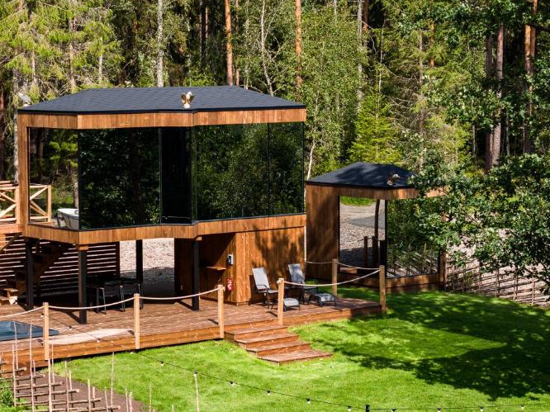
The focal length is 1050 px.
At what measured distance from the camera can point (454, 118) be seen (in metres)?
21.5

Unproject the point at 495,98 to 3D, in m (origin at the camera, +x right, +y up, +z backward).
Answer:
(4.43, 2.15, -21.21)

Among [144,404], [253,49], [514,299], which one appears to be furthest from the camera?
[253,49]

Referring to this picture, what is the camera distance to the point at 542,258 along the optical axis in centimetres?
1929

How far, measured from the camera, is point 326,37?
149ft

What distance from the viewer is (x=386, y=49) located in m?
52.0

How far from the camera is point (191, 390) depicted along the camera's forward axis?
19.4 meters

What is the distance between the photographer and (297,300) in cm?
2473

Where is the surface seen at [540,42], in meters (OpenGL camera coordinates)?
(13.18, 8.12, -52.58)

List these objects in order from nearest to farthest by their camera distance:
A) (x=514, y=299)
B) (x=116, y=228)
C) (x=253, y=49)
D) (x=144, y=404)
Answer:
(x=144, y=404)
(x=116, y=228)
(x=514, y=299)
(x=253, y=49)

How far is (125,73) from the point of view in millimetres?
53200

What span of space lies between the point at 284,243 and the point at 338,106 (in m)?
20.6

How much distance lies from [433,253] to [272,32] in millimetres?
18319

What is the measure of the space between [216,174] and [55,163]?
64.4 feet

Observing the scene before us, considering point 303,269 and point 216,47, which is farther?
point 216,47

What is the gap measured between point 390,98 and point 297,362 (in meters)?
28.4

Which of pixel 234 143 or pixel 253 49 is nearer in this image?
pixel 234 143

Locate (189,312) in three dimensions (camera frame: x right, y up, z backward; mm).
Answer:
(-1957, -2439, -24034)

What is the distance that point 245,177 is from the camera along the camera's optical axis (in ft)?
81.1

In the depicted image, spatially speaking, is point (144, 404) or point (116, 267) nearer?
point (144, 404)

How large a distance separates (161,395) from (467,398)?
18.6 ft

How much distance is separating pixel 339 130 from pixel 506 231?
2501cm

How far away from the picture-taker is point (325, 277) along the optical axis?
28253mm
